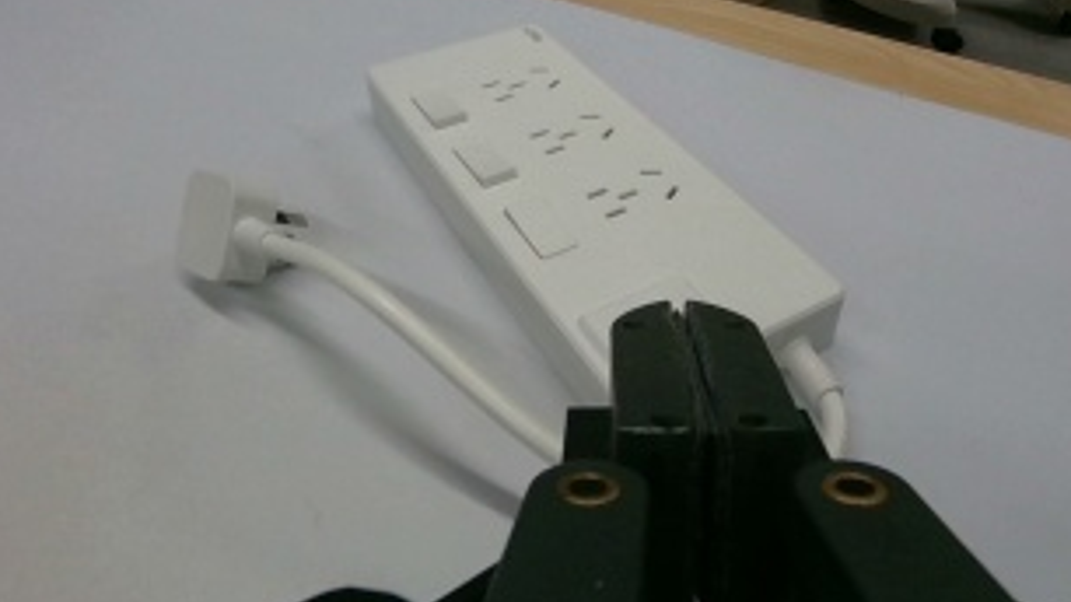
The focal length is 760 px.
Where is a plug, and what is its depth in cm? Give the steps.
Position in the image: (222, 201)
Edge pixels: (221, 281), (252, 188)
Size in pixels = √((252 − 221)² + (281 − 188)²) = 98 px
Physical size ≈ 3.2 cm
Distance from the camera = focal length × physical size ÷ size in pixels = 760 × 3.2 ÷ 98 = 24.8 cm
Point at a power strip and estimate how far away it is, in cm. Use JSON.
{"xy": [603, 229], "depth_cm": 25.6}
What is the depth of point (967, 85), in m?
0.414
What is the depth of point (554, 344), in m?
0.237
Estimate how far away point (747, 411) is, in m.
0.081
